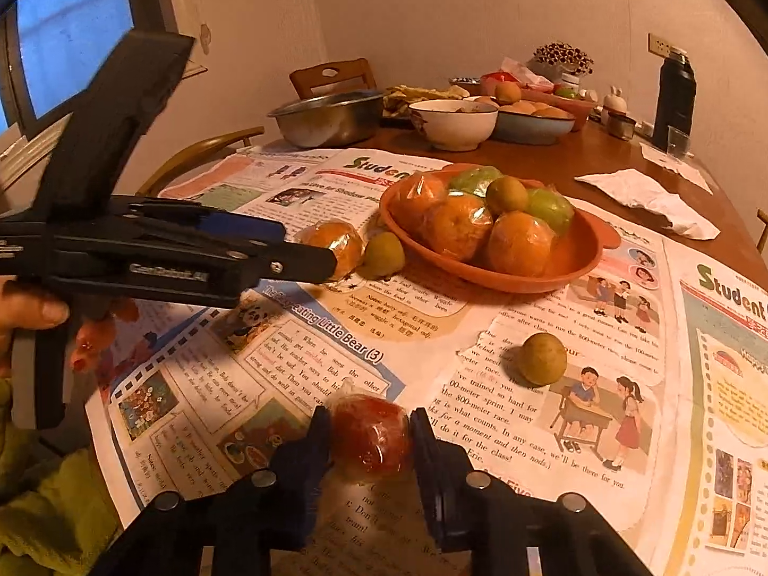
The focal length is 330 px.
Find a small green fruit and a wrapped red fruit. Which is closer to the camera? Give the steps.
Small green fruit: pixel (383, 253), depth ≈ 18.2 cm
Wrapped red fruit: pixel (370, 436), depth ≈ 10.7 cm
Depths: 10.7 < 18.2
Closer to the camera: wrapped red fruit
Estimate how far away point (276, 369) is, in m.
0.161
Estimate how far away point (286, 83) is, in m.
1.006
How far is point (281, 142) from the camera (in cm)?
48.1
